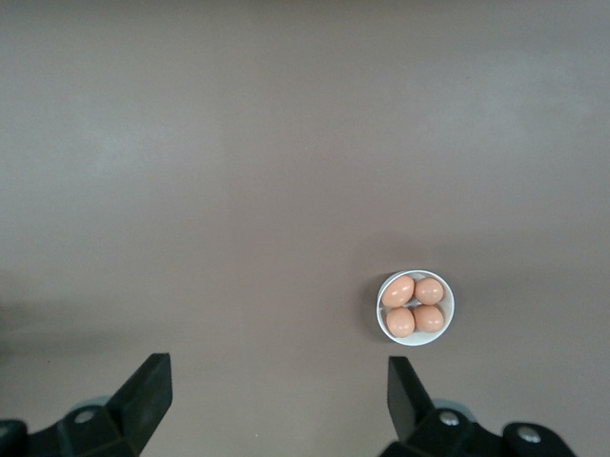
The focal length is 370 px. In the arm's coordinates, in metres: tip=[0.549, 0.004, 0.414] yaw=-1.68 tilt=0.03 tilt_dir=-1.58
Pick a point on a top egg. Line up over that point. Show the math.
Top egg: pixel (398, 290)
Where the gripper would land: (289, 238)
Gap right in the image ≈ 0.161 m
Gap up in the image ≈ -0.077 m
Image right, in the arm's axes = (cos(yaw), sin(yaw)) = (cos(-1.68), sin(-1.68)) = (-0.109, -0.994)
Image up, in the arm's axes = (-sin(yaw), cos(yaw)) = (0.994, -0.109)
Move = gap right · image right + gap up · image up = 0.161 · (-0.109, -0.994) + (-0.077) · (0.994, -0.109) = (-0.094, -0.152) m
New position = tip + move = (0.549, 0.004) + (-0.094, -0.152) = (0.455, -0.148) m
Length of the move = √((-0.094)² + (-0.152)²) = 0.179 m
Lined up before the move (within 0.02 m)? 0.179 ≥ 0.02, so no
